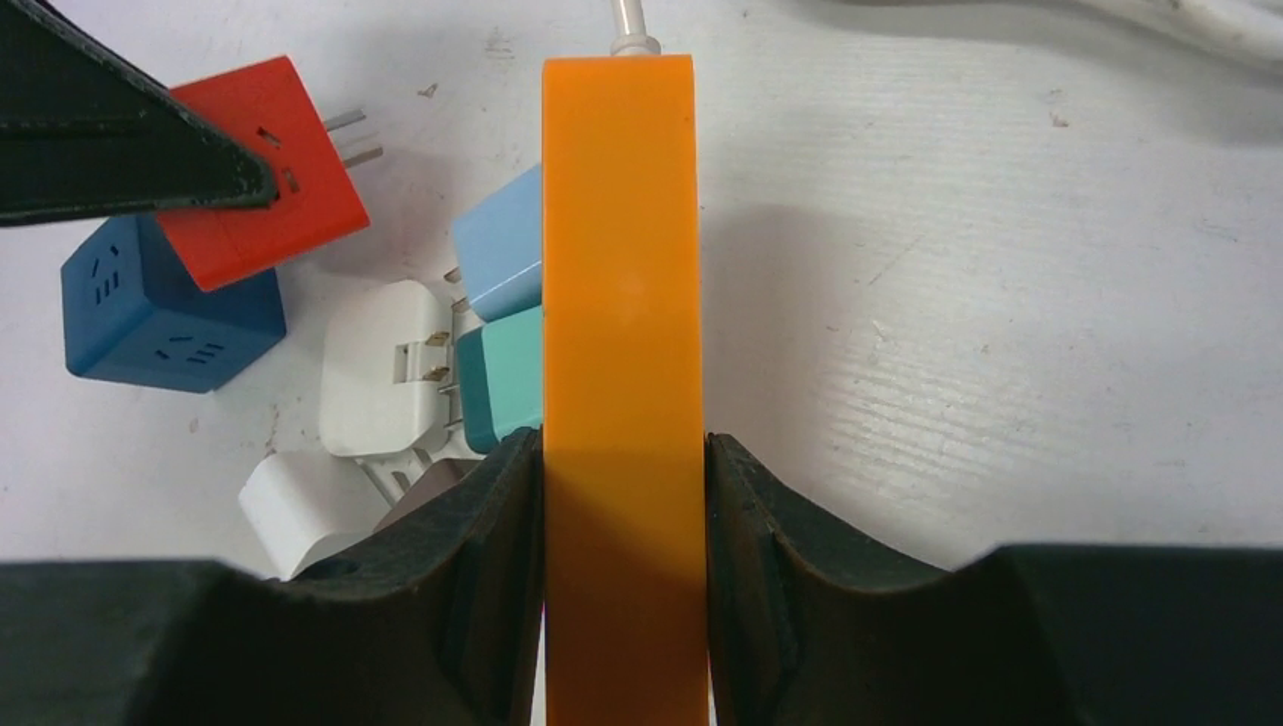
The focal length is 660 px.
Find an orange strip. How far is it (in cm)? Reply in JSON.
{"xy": [621, 218], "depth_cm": 12.7}
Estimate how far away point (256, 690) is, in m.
0.04
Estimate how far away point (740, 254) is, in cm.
20.5
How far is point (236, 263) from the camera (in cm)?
21.3
